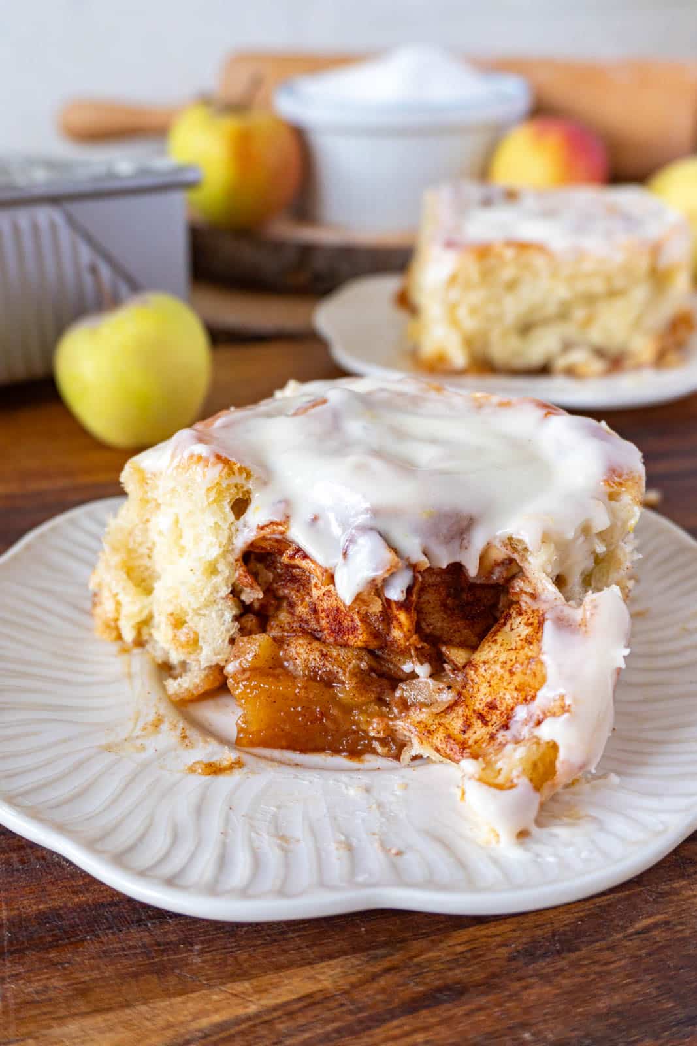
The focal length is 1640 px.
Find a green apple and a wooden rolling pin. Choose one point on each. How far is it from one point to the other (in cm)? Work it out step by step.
Green apple: at (135, 369), depth ≈ 60.6 cm
Wooden rolling pin: at (113, 119), depth ≈ 86.3 cm
Gap in the image plane ≈ 16.2 cm
Depth gap = 86.3 - 60.6 = 25.7 cm
Total distance = sqrt(gap in the image plane^2 + depth gap^2) = sqrt(16.2^2 + 25.7^2) = 30.4 cm
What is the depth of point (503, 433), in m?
0.486
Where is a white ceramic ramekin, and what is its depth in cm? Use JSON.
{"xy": [393, 150], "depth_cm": 76.9}
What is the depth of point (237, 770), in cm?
45.4
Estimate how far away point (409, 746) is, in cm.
46.3
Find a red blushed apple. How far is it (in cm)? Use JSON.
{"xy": [237, 162], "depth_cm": 75.8}
